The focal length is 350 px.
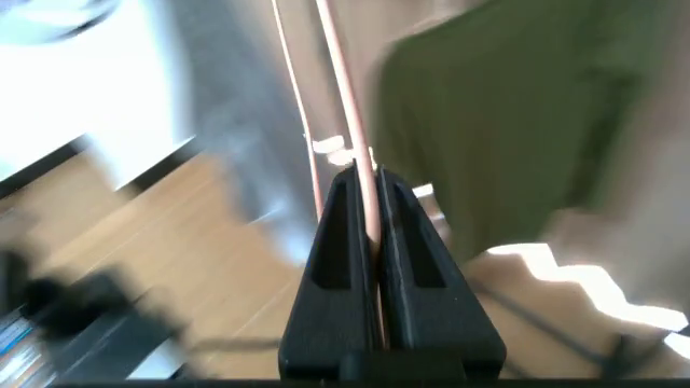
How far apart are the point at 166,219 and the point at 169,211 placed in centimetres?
4.8

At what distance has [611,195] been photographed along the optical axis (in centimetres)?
75.4

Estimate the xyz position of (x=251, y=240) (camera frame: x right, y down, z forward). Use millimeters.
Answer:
(-398, 204, 1523)

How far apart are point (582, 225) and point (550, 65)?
577 mm

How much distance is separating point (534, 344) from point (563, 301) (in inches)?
6.23

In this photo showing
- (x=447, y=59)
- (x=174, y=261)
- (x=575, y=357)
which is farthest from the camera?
(x=174, y=261)

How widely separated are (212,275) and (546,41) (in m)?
1.406

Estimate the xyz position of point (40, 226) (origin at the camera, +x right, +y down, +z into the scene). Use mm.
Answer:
(-1685, 182, 1912)

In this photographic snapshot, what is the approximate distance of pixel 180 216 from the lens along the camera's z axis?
5.642 feet

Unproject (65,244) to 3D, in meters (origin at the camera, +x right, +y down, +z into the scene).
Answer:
(-1.441, 0.259, 1.783)

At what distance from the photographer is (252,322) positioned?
128.8cm

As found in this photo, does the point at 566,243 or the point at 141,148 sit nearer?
the point at 566,243

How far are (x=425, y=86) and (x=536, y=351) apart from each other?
2.901ft

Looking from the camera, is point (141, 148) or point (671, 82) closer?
point (671, 82)

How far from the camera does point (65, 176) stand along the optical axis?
2.154 m

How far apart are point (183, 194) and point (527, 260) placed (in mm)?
1596

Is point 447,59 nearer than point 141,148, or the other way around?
point 447,59

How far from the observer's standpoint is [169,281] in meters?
1.484

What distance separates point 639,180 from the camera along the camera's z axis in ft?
2.251

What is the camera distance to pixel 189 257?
60.96 inches

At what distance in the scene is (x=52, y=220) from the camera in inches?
75.68

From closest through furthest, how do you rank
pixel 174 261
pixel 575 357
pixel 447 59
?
pixel 447 59 → pixel 575 357 → pixel 174 261

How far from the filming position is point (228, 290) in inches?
54.91
